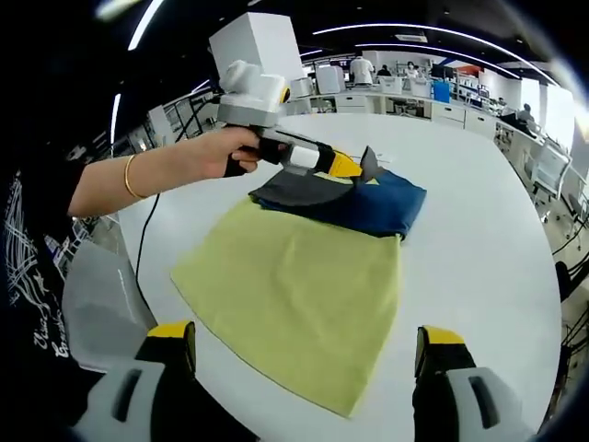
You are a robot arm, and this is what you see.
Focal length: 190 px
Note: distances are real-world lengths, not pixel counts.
The estimated distance from the spot at pixel x=233, y=325 to the spot at pixel x=299, y=165 is 207 millimetres.
From the lens, the spot at pixel x=312, y=81 is about 1979 millimetres away.
Between the spot at pixel x=312, y=81 and the spot at pixel x=196, y=200, the distance is 2498 millimetres.
Measured from the camera, the spot at pixel x=196, y=200 is 495 millimetres away.
The camera sees the spot at pixel x=272, y=372 at a depth of 168 millimetres.
Along the camera's viewing axis, the spot at pixel x=233, y=325 is 216 millimetres out.
